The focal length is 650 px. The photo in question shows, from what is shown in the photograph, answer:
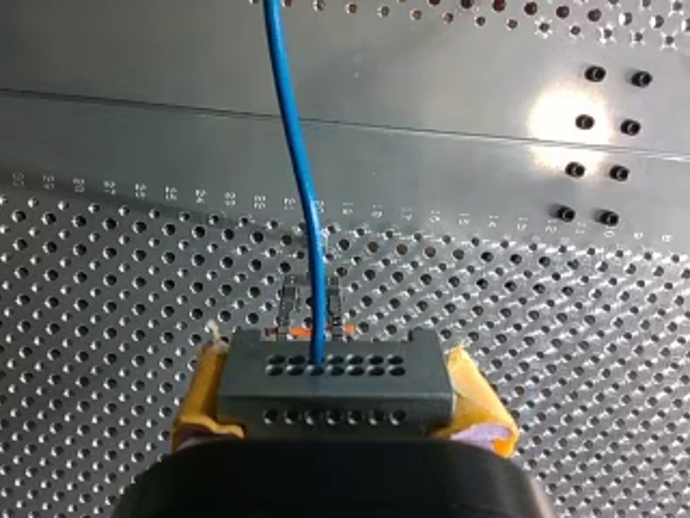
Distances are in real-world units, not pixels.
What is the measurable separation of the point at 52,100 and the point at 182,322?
0.17 m

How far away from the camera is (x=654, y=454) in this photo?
0.50 meters

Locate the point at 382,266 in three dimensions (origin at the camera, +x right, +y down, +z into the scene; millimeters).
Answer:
(26, 5, 454)

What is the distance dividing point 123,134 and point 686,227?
0.38m

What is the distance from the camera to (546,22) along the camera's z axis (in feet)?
1.35

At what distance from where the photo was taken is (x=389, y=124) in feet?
1.40

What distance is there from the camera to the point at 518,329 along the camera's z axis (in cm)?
47.3

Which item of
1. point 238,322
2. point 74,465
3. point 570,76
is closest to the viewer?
point 570,76

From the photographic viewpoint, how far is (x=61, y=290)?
449mm

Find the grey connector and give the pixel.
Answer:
(337,387)

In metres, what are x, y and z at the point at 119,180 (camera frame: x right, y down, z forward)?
(-0.150, -0.052, 0.430)

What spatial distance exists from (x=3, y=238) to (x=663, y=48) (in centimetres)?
44.8

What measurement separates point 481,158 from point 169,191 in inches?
8.24

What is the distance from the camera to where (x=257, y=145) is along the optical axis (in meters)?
0.43

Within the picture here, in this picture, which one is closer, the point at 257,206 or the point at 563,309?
the point at 257,206

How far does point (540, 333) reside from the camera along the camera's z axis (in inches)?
18.60

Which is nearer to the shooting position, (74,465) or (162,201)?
(162,201)

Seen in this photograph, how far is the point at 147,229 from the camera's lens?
0.44m
